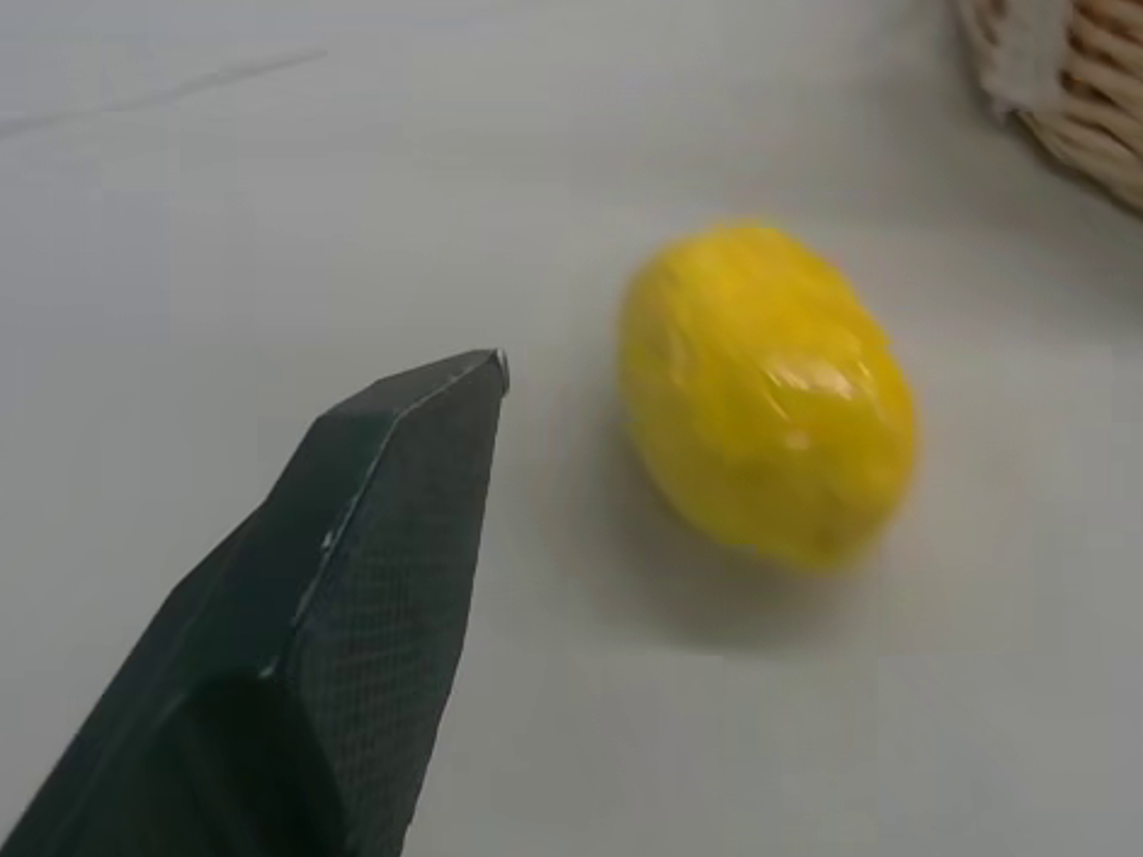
1. Is the breadth of the yellow lemon at (763, 389) smaller than 2.4 cm? True or false?
False
